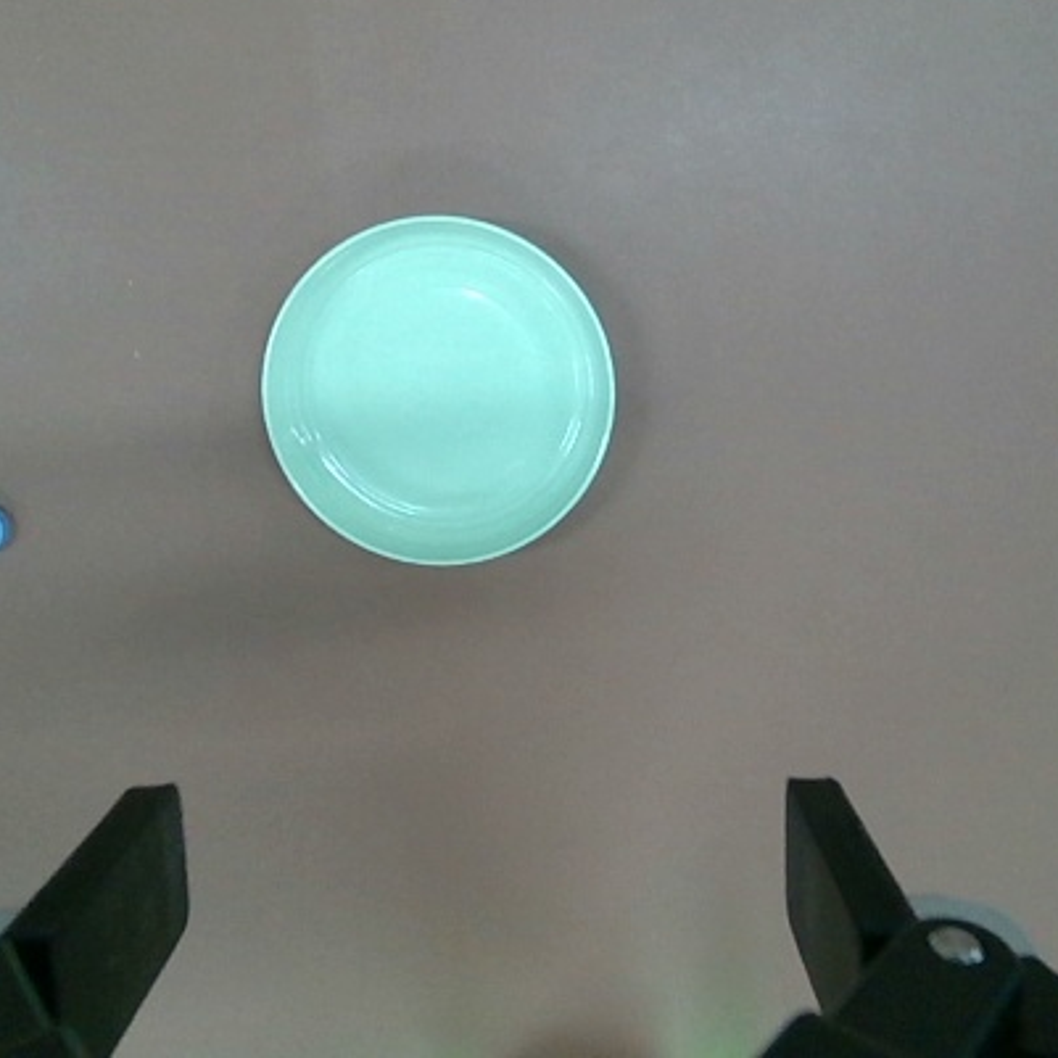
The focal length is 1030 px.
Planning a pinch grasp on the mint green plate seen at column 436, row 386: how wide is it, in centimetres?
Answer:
19.7 centimetres
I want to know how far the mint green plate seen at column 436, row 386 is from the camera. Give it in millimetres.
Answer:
594 millimetres
